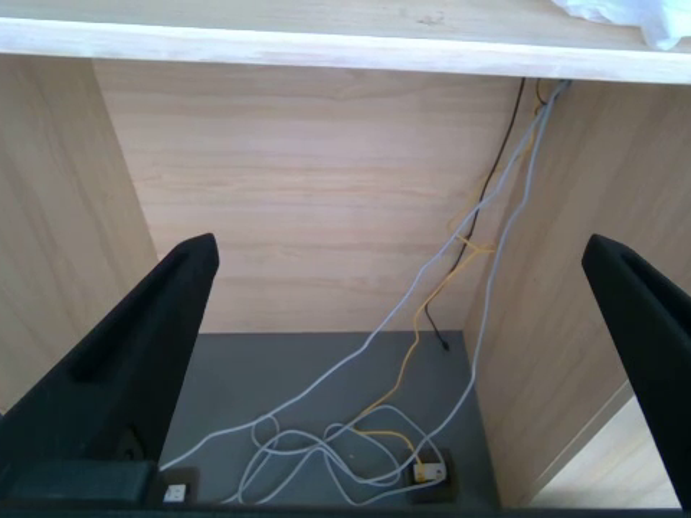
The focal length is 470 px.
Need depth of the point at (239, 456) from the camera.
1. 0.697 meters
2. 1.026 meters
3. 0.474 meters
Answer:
2
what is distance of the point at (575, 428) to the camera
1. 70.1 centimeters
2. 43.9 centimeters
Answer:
1
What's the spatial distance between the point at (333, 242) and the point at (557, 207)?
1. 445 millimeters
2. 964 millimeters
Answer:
1
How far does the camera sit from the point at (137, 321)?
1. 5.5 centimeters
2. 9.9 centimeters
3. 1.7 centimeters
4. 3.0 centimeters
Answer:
2
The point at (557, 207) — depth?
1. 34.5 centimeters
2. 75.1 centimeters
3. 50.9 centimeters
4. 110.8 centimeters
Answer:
2
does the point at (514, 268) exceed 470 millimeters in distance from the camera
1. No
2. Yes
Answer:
2
